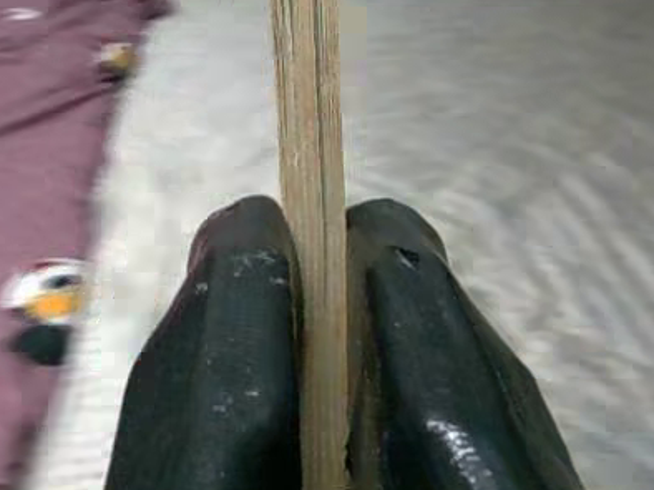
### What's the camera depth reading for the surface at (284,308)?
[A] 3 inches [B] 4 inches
[A] 3 inches

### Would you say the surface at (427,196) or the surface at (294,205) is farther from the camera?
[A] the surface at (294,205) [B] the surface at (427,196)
[B] the surface at (427,196)

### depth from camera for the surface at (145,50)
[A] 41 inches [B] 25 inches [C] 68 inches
[A] 41 inches

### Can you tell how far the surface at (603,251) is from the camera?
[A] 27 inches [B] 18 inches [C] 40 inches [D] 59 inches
[A] 27 inches

